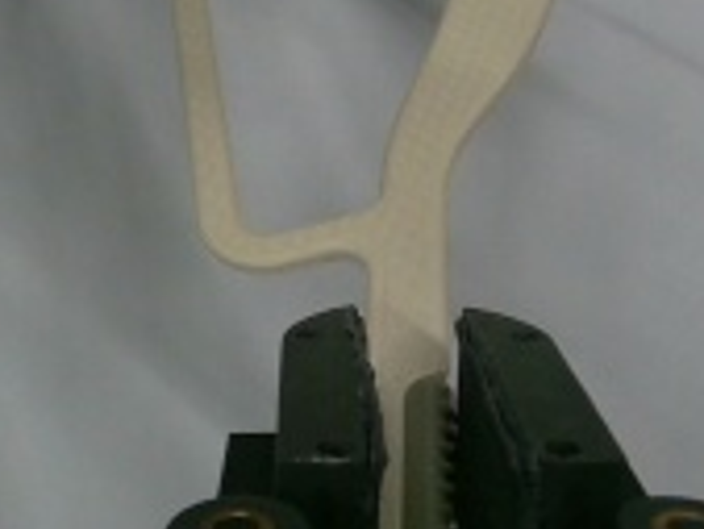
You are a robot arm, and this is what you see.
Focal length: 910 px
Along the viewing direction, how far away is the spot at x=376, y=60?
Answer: 0.206 meters
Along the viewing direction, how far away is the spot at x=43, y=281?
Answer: 0.179 meters
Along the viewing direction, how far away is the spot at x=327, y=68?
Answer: 0.205 meters
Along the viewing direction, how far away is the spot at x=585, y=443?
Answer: 0.074 meters
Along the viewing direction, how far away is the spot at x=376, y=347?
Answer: 0.100 meters
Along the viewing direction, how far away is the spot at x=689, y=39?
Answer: 0.207 meters
